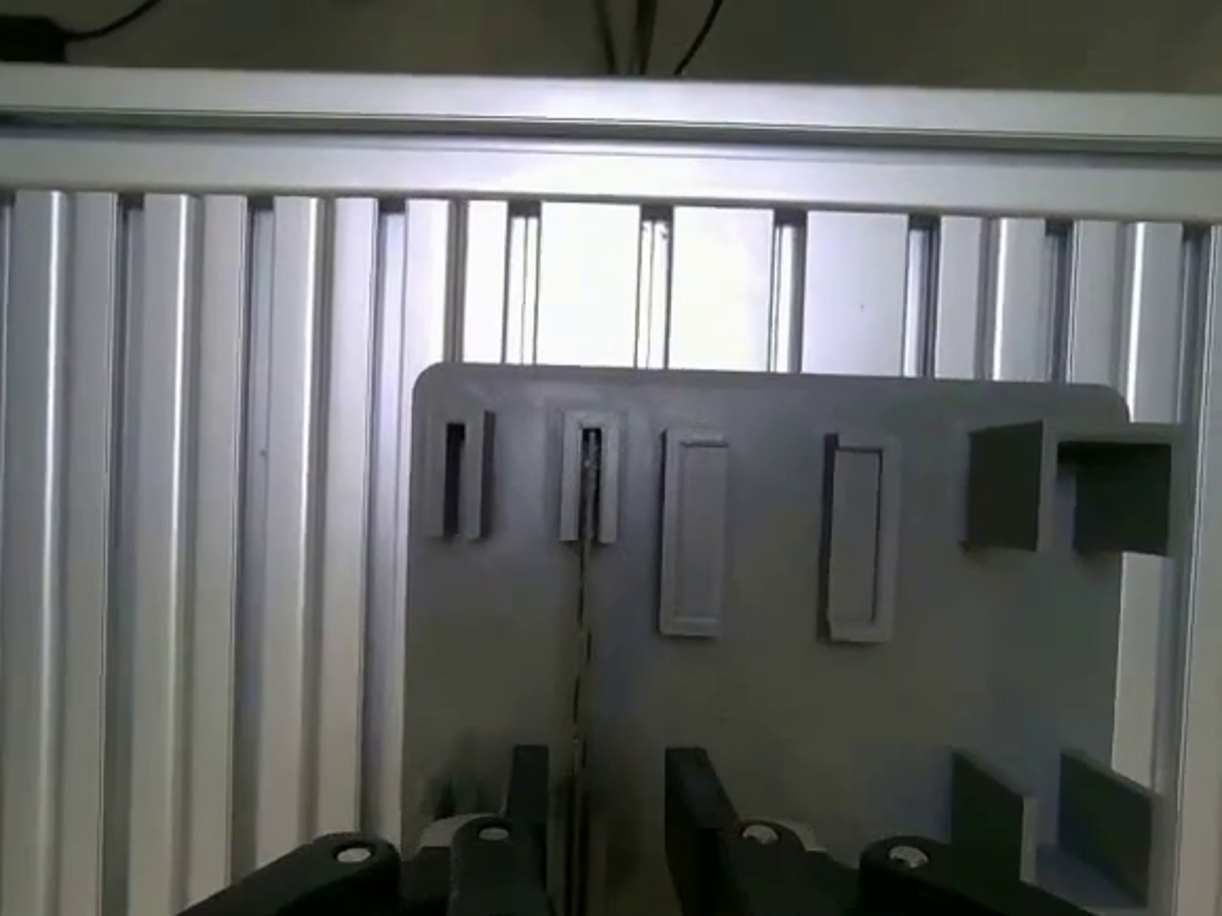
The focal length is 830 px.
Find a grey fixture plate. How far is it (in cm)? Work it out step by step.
Location: (830, 737)
Edges: (407, 670), (1113, 695)
Span in pixels = √((1113 - 407)² + (695 - 670)²) = 706 px
True span ≈ 20.7 cm
Distance = focal length × true span / span in pixels = 830 × 20.7 / 706 = 24.3 cm
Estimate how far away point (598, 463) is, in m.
0.222
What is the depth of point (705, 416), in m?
0.240
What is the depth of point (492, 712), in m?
0.243
